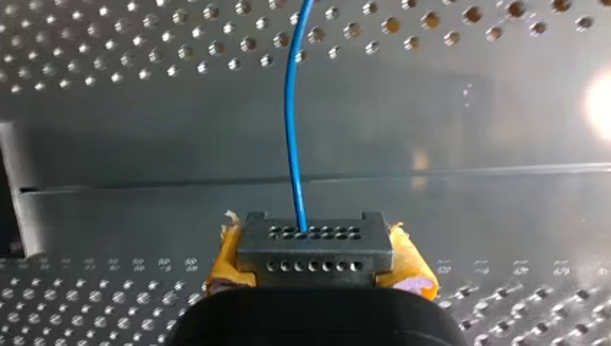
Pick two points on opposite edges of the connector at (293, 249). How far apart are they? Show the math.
True size ≈ 4.0 cm
Edges: (238, 249), (391, 249)
Size in the image = 391 − 238 = 153 px
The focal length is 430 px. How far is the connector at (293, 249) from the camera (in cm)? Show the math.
Depth = focal length × true size / size in the image = 430 × 4.0 / 153 = 11.2 cm
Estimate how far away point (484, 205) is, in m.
0.234
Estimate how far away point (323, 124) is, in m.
0.247
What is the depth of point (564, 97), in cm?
21.5
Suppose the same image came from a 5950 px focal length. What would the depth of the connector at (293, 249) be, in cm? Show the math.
Depth = focal length × true size / size in the image = 5950 × 4.0 / 153 = 155.6 cm
